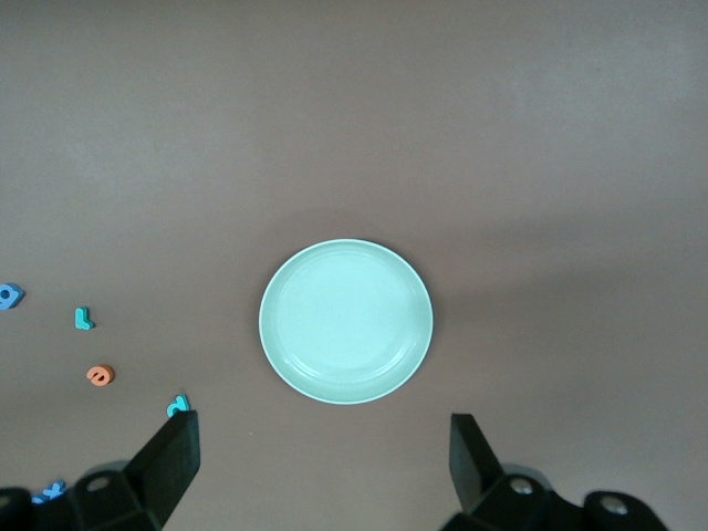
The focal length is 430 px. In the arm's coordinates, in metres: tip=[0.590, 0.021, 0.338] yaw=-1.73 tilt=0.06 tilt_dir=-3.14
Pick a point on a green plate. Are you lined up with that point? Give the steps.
Green plate: at (346, 321)
Going straight down, the gripper lands at: (341, 267)
Error right in the picture ≈ 0.005 m
Error up in the picture ≈ -0.066 m
Picture right, in the arm's axes = (cos(yaw), sin(yaw)) = (cos(-1.73), sin(-1.73)) = (-0.159, -0.987)
Picture up, in the arm's axes = (-sin(yaw), cos(yaw)) = (0.987, -0.159)
Move = error right × picture right + error up × picture up = 0.005 × (-0.159, -0.987) + (-0.066) × (0.987, -0.159) = (-0.066, 0.006) m
Goal = tip + move = (0.590, 0.021) + (-0.066, 0.006) = (0.524, 0.027) m
Distance to move = √((-0.066)² + 0.006²) = 0.066 m
Lined up (within 0.02 m)? 0.066 ≥ 0.02, so no
